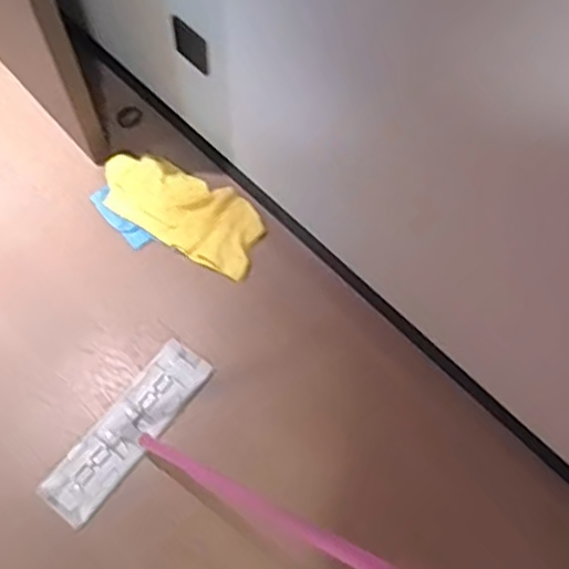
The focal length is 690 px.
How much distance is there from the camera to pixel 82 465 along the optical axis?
4.334 ft

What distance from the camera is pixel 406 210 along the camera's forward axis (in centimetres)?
117.0

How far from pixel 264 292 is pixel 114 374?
35.5 centimetres

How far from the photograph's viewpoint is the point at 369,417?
4.700 ft

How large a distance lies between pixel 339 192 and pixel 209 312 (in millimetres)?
403

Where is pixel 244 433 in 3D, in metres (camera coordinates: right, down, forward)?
(-0.083, 0.309, 1.431)

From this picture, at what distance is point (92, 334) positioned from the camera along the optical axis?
1.45 meters

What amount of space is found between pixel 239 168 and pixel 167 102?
0.863 feet

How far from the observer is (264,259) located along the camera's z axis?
4.952 ft

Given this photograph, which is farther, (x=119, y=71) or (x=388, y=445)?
(x=119, y=71)

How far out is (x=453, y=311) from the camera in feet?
4.18

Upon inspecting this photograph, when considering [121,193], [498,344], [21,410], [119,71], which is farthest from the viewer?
[119,71]

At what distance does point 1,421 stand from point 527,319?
1005mm

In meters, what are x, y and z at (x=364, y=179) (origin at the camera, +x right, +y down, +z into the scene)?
(0.140, -0.182, 1.202)

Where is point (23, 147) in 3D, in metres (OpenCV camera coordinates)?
(-0.608, -0.319, 1.646)

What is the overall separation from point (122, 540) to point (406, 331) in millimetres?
691

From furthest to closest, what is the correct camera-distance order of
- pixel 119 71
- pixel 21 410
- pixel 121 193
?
pixel 119 71 > pixel 121 193 > pixel 21 410

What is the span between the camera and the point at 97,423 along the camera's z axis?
136.1 cm

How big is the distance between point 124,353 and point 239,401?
25.7cm

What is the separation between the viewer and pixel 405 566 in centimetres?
130.9

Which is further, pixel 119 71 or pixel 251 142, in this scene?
pixel 119 71

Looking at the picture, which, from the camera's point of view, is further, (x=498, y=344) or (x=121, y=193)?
(x=121, y=193)

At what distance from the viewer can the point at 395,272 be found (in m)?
1.35
